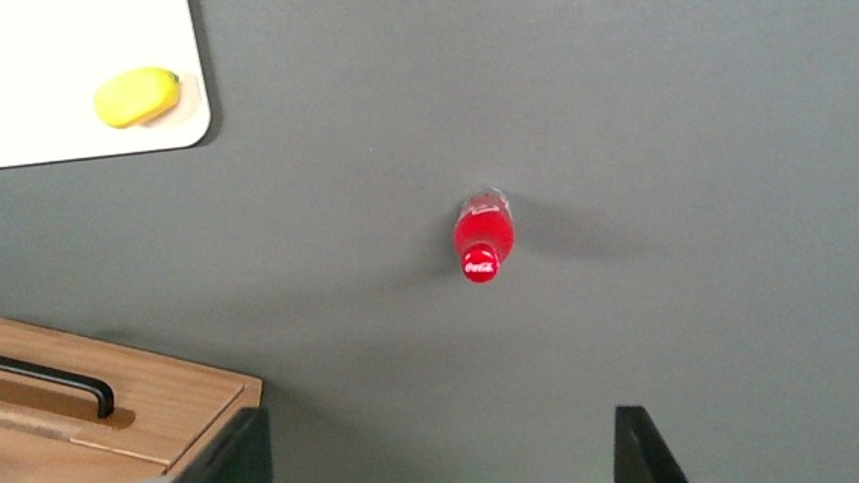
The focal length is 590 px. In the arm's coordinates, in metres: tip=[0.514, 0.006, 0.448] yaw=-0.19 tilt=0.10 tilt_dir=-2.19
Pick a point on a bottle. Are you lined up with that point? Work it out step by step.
Bottle: at (483, 234)
Spot straight below the gripper: (482, 172)
Offset right in the picture ≈ 0.004 m
Offset up in the picture ≈ -0.027 m
Picture right, in the arm's axes = (cos(yaw), sin(yaw)) = (cos(-0.19), sin(-0.19)) = (0.982, -0.189)
Picture up, in the arm's axes = (-sin(yaw), cos(yaw)) = (0.189, 0.982)
Move = offset right × picture right + offset up × picture up = 0.004 × (0.982, -0.189) + (-0.027) × (0.189, 0.982) = (-0.001, -0.027) m
Goal = tip + move = (0.514, 0.006) + (-0.001, -0.027) = (0.513, -0.021) m
Length of the move = √((-0.001)² + (-0.027)²) = 0.027 m
Lined up (within 0.02 m)? 0.027 ≥ 0.02, so no
